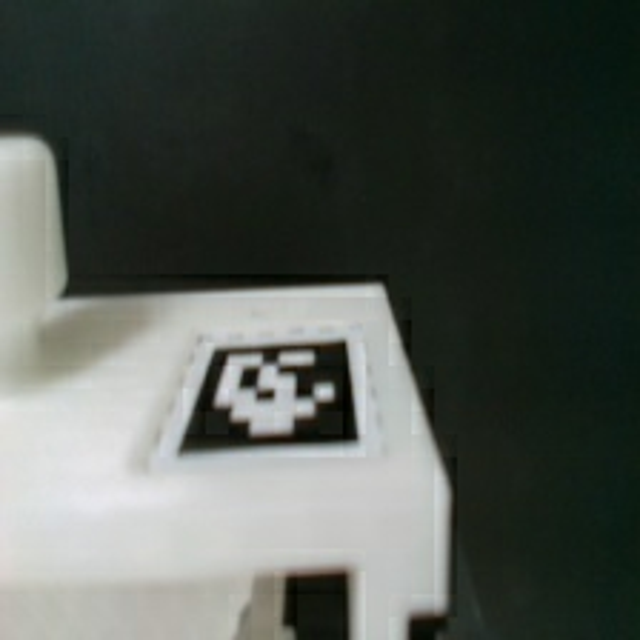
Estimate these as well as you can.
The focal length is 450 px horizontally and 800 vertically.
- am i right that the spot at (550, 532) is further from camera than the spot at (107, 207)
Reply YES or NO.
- YES.
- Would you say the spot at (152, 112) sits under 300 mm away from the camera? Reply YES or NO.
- YES.
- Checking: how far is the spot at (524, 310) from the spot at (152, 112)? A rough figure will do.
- ~119 mm.
